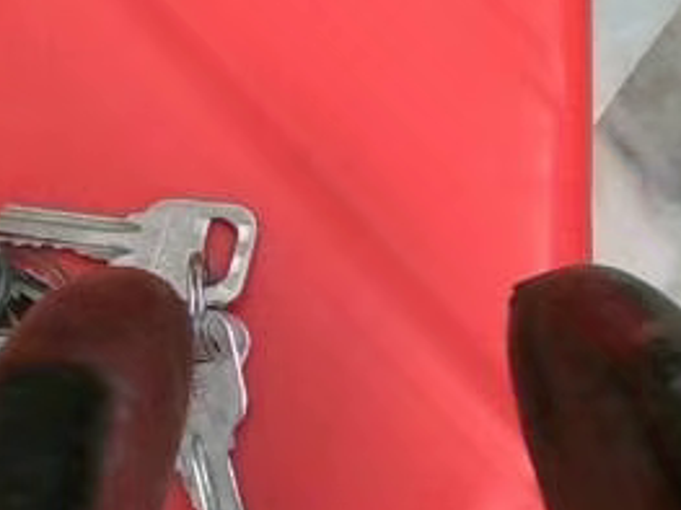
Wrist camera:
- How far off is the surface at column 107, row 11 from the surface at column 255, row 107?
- Best guess: 3.6cm.
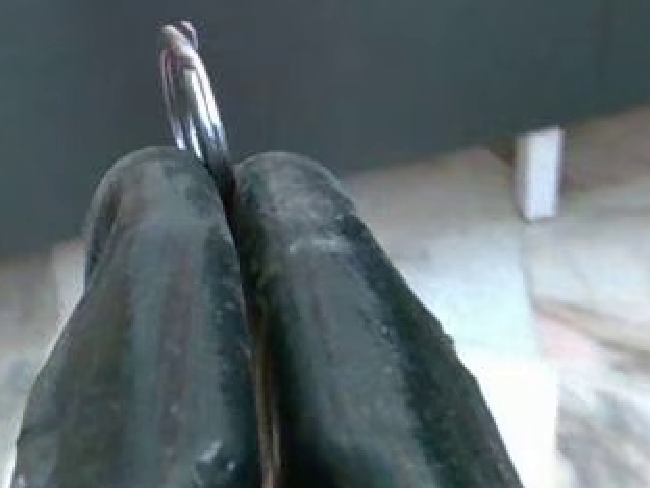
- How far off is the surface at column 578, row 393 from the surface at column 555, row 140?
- Best guess: 29.9cm.
